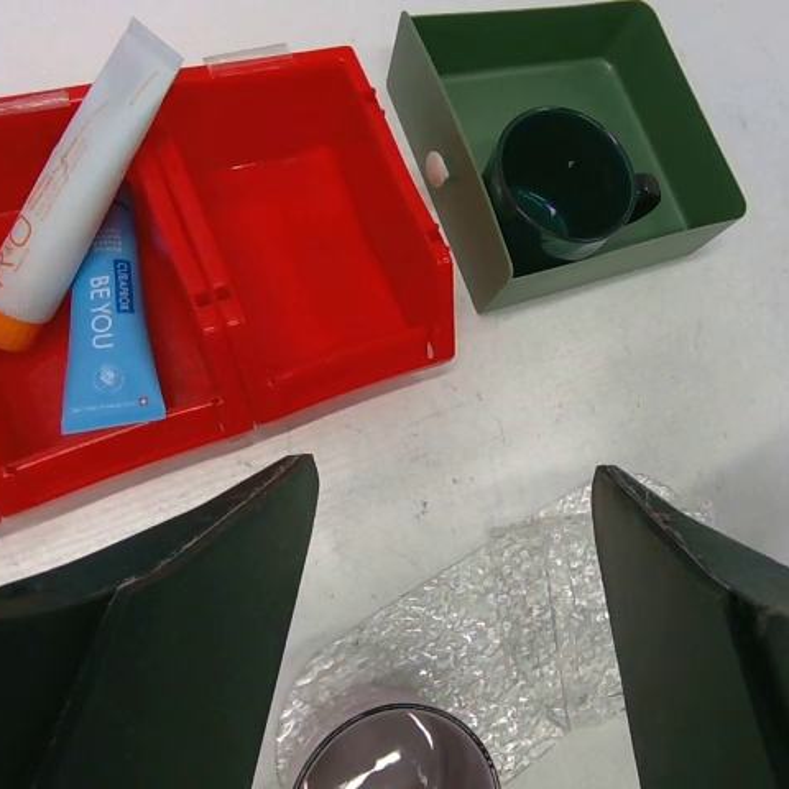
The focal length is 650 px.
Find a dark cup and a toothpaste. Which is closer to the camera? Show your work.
Dark cup: pixel (562, 181), depth: about 42.3 cm
Toothpaste: pixel (40, 255), depth: about 30.6 cm
Comparison: 30.6 < 42.3
Closer to the camera: toothpaste
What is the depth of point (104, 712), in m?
0.07
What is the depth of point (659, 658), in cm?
9.3
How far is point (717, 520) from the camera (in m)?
0.44
